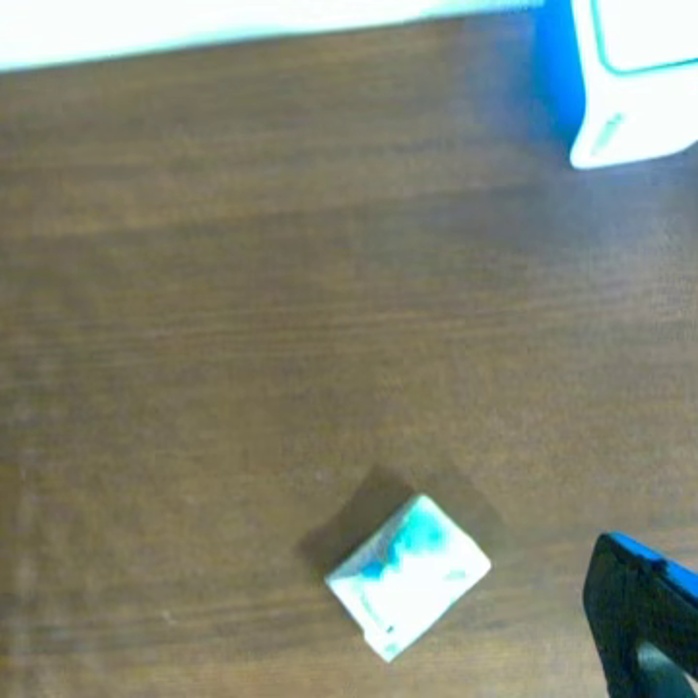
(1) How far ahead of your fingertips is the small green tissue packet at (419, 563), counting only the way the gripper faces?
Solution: 7.1 inches
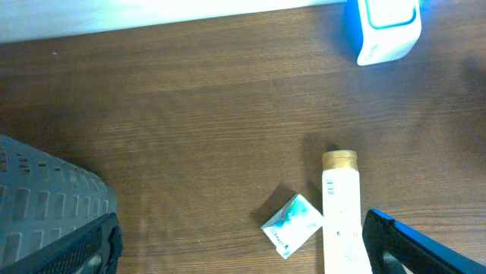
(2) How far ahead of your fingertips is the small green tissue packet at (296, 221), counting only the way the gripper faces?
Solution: 7.0 inches
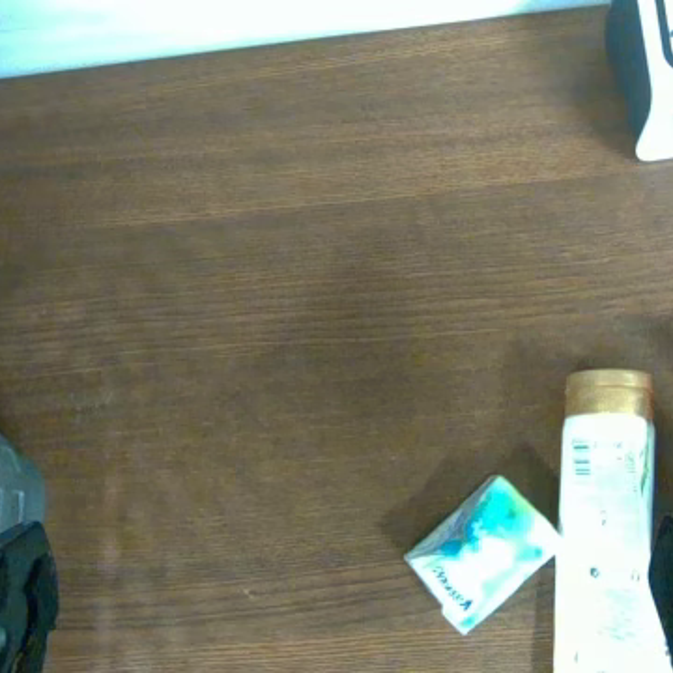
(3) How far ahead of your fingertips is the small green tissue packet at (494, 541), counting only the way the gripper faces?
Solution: 7.1 inches
